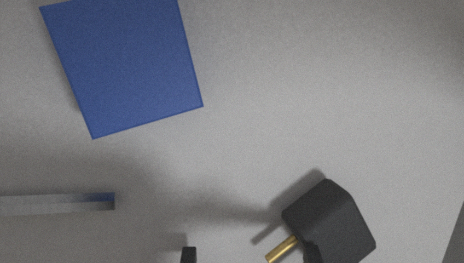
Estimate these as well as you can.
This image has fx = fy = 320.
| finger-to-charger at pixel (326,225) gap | 3.5 centimeters |
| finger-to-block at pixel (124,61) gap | 9.3 centimeters |
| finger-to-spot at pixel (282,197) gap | 3.0 centimeters |
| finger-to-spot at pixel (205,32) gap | 9.2 centimeters |
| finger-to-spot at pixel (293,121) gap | 6.0 centimeters |
